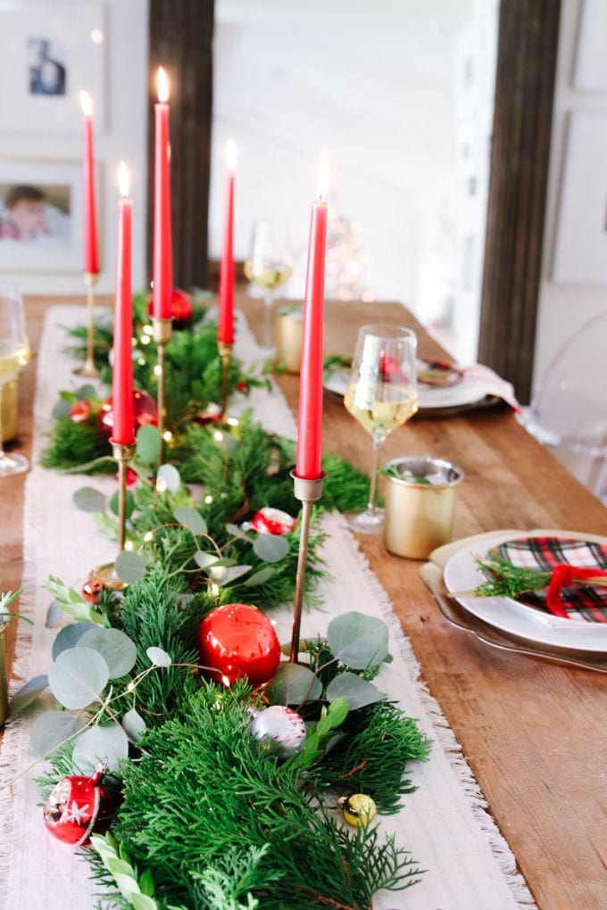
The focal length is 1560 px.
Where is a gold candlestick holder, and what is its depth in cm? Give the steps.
Position in the image: (307, 501)
Endpoints: (294, 662), (309, 480)
Apparent size = sqrt((309 - 294)^2 + (662 - 480)^2) = 183 px
True size ≈ 14.8 cm
Distance = focal length * true size / apparent size = 1560 * 14.8 / 183 = 126.2 cm
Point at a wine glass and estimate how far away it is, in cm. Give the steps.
Position in the image: (380, 399)
Endpoints: (368, 533), (387, 326)
Apparent size = sqrt((387 - 368)^2 + (533 - 326)^2) = 208 px
True size ≈ 22.8 cm
Distance = focal length * true size / apparent size = 1560 * 22.8 / 208 = 171.0 cm
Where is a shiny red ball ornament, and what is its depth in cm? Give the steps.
Position in the image: (238, 644)
Endpoints: (203, 619), (275, 672)
Apparent size = sqrt((275 - 203)^2 + (672 - 619)^2) = 89 px
True size ≈ 7.4 cm
Distance = focal length * true size / apparent size = 1560 * 7.4 / 89 = 129.7 cm
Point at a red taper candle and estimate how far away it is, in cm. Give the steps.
Position in the image: (314, 343)
Endpoints: (306, 479), (322, 153)
Apparent size = sqrt((322 - 306)^2 + (479 - 153)^2) = 326 px
True size ≈ 25.6 cm
Distance = focal length * true size / apparent size = 1560 * 25.6 / 326 = 122.5 cm
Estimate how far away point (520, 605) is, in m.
1.462
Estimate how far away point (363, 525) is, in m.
1.736
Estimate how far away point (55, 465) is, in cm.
187.4
